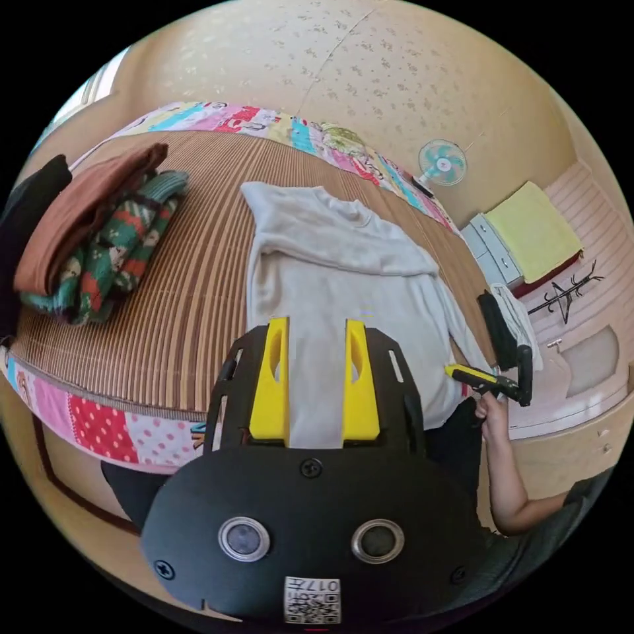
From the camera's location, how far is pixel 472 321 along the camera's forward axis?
1.869 ft

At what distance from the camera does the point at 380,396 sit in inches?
2.93

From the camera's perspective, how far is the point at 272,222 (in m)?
0.282

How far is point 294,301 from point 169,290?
180mm

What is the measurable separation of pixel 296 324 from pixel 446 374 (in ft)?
1.148

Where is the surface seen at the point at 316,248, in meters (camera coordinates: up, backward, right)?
(0.134, -0.316, -0.007)

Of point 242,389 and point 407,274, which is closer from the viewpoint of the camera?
point 242,389

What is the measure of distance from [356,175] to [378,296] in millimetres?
671

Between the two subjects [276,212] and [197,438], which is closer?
[197,438]

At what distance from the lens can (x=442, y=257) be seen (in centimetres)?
65.5

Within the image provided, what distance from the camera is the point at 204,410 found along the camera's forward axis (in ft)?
0.556

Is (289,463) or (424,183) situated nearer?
(289,463)

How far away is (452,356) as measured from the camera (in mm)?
387

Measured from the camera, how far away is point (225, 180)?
32.4 centimetres

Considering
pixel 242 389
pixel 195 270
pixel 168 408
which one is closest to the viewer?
pixel 242 389

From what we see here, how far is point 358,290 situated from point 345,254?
0.248 ft

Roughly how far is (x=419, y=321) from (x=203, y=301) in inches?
16.25

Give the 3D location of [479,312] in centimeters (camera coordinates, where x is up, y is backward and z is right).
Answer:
(5.3, -64.5, 70.8)

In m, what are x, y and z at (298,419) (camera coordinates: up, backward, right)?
(-0.116, -0.208, -0.027)

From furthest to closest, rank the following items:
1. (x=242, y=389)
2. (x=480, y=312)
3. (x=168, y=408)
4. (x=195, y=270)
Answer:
(x=480, y=312) → (x=195, y=270) → (x=168, y=408) → (x=242, y=389)

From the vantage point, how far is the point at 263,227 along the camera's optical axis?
274mm

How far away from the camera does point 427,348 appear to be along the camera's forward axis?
36.2 cm

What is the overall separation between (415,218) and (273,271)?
30.62 inches
